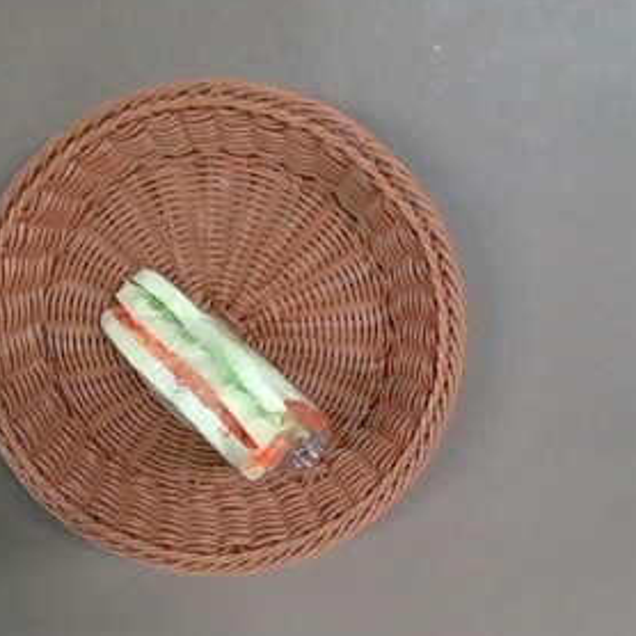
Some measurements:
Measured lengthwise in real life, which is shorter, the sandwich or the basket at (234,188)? sandwich
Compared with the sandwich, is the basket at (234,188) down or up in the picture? up
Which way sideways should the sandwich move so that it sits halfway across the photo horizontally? right
